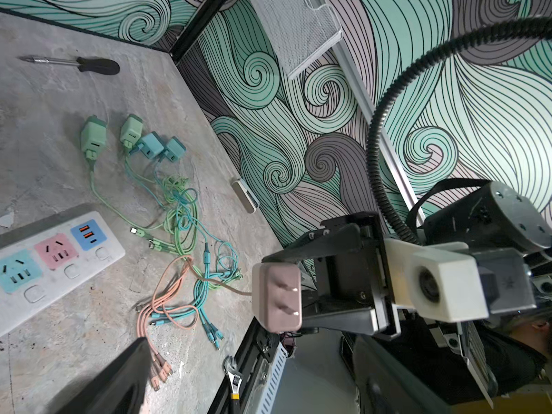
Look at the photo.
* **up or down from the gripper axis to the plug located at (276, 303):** down
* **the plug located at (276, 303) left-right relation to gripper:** right
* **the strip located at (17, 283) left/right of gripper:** left
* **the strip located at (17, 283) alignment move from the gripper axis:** left by 25.9 cm, down by 9.2 cm
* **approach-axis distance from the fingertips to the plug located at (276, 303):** 5.3 cm
